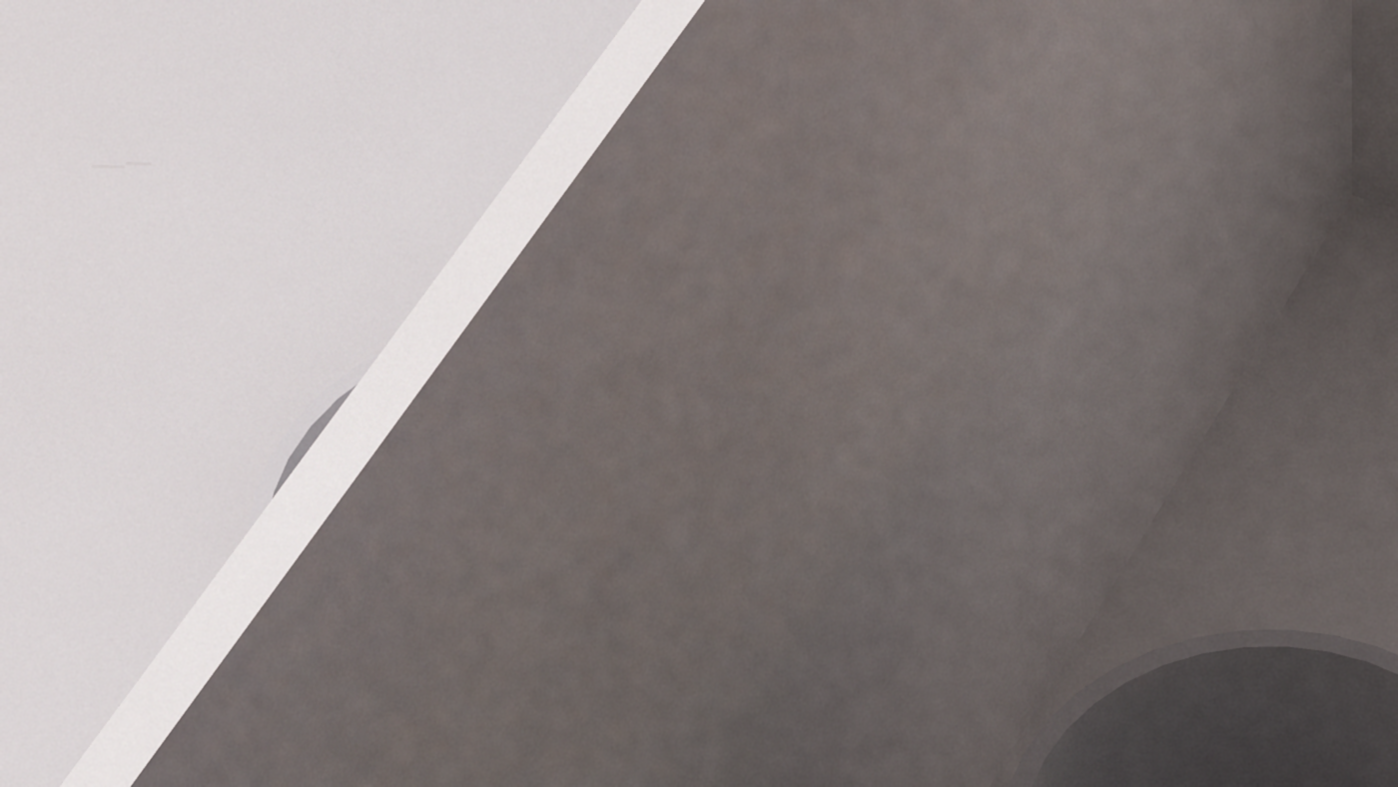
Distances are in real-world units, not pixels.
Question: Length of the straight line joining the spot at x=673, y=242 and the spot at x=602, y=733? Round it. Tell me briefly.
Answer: About 7cm.

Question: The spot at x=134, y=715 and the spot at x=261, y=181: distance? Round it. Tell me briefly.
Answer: Roughly 37cm in a straight line.

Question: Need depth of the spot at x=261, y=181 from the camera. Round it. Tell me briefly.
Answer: That's 99cm.

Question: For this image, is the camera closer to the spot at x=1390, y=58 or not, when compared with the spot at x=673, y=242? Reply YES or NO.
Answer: NO

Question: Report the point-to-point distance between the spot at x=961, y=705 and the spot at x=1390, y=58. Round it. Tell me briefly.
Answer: Close to 14cm.

